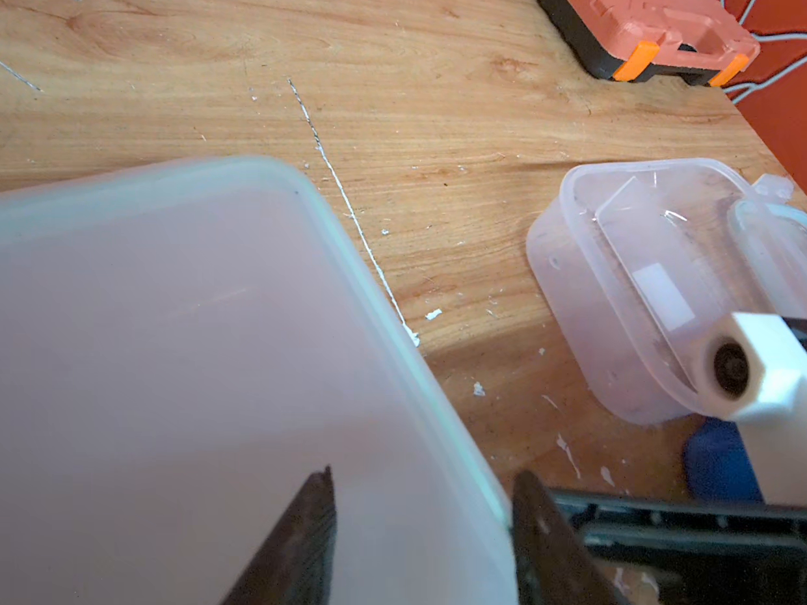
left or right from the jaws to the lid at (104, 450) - left
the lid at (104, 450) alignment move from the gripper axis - 0.109 m left, 0.042 m down
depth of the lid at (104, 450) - 0.154 m
